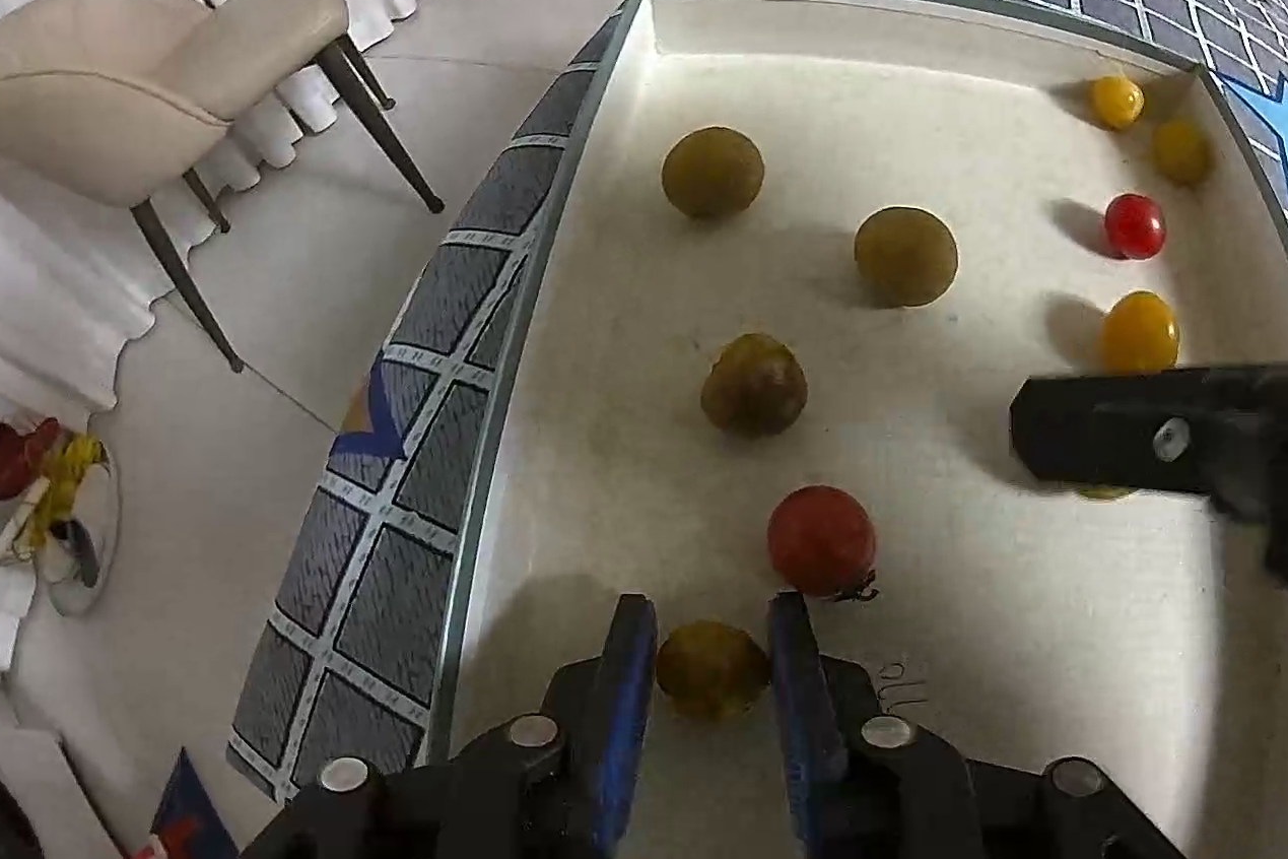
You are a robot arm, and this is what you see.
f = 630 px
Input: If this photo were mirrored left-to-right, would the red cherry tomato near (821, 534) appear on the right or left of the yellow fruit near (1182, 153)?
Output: Right.
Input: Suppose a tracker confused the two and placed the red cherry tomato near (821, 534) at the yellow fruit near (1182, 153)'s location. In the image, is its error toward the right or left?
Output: Right.
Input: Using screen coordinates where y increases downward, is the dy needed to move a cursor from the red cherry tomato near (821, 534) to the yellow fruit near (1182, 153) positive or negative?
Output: Negative.
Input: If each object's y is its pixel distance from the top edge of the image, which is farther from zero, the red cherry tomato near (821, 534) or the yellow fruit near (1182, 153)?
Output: The red cherry tomato.
